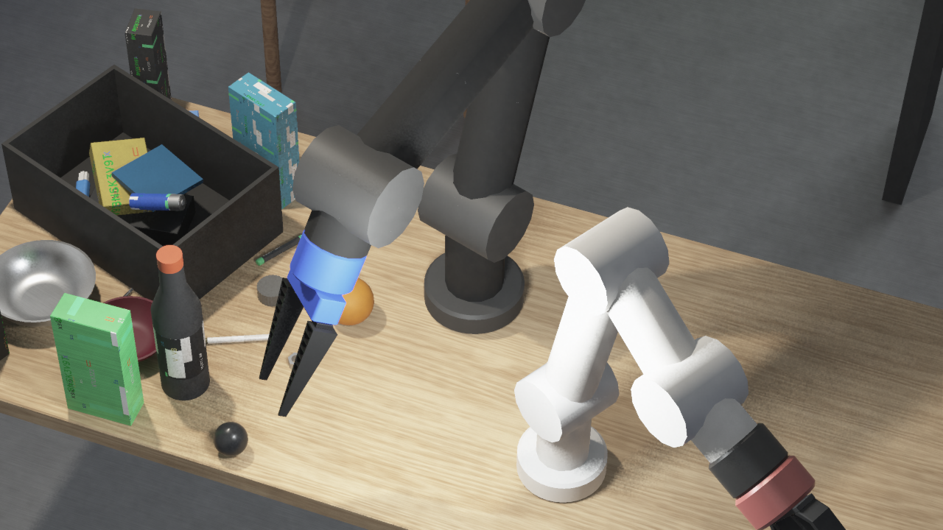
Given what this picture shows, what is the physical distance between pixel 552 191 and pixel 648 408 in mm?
1799

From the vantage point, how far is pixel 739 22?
4348mm

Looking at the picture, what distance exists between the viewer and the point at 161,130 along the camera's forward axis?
292.7 cm

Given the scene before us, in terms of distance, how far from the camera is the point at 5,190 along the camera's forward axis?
13.134 feet

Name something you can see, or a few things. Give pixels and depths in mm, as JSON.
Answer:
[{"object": "box", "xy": [267, 127], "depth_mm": 2814}, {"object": "bottle", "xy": [178, 330], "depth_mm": 2589}]

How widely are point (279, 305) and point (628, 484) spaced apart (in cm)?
47.6

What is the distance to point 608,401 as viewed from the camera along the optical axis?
8.231 feet

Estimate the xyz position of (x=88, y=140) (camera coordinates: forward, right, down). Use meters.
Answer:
(2.948, -0.515, -0.168)

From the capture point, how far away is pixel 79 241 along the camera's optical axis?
283.0cm

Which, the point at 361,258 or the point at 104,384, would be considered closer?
the point at 361,258

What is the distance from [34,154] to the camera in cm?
287.0

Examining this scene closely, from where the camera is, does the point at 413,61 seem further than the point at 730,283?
Yes

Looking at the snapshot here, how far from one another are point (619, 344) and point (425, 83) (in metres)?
0.521

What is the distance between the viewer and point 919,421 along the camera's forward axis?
2680 mm

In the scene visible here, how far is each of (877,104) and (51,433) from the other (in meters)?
1.685

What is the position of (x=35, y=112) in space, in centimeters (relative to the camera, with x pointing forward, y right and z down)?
(414.3, -82.5, -28.8)

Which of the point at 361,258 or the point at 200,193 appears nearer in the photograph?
the point at 361,258

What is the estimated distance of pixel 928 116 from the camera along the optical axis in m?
4.068
